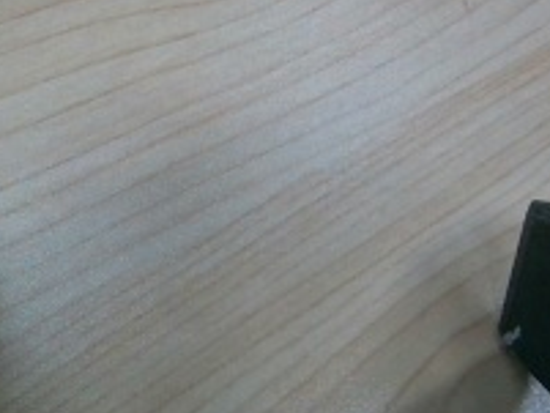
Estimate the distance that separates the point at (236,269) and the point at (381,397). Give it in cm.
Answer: 3.1 centimetres
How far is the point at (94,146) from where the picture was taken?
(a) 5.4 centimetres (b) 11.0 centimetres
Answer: b
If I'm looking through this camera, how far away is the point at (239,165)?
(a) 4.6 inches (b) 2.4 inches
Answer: a
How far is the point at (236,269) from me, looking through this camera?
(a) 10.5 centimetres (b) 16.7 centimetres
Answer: a
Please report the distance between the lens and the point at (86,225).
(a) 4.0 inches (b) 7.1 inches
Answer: a
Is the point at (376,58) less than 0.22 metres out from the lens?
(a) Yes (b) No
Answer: a
